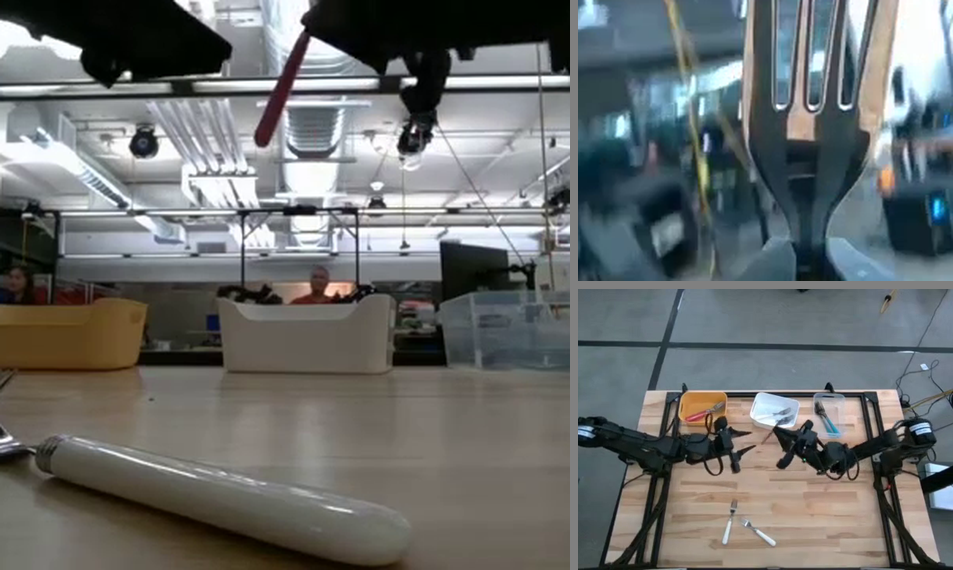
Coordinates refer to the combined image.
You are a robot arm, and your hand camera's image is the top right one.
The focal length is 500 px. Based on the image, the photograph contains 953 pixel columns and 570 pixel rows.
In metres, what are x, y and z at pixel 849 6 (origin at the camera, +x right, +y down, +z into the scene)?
(0.016, -0.025, 0.097)

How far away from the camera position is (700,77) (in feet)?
15.06

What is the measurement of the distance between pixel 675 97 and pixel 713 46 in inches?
23.37

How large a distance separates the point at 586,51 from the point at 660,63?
0.62 m

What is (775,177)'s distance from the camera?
0.310 feet

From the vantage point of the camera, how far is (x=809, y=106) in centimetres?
9.6

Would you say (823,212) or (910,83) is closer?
(823,212)

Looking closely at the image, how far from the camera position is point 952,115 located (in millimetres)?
3991

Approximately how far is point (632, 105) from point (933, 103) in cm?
253.4

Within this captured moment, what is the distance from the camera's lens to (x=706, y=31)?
15.134 ft

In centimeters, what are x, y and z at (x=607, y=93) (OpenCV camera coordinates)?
(-134.7, -40.2, 431.5)

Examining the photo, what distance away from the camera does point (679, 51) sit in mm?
4543

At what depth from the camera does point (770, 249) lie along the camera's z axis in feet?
0.32

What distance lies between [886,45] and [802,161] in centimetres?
2.8

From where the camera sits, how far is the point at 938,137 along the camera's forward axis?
362.3 cm

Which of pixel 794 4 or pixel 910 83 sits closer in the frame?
pixel 794 4
